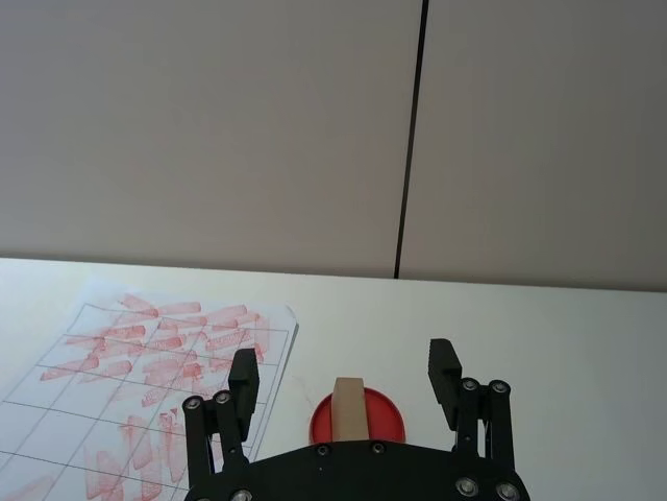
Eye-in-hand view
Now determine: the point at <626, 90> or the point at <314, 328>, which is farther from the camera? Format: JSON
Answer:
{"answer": "point at <314, 328>"}
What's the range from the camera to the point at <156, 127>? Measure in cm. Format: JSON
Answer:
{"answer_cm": 33.6}
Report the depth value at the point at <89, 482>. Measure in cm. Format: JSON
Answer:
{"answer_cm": 26.4}
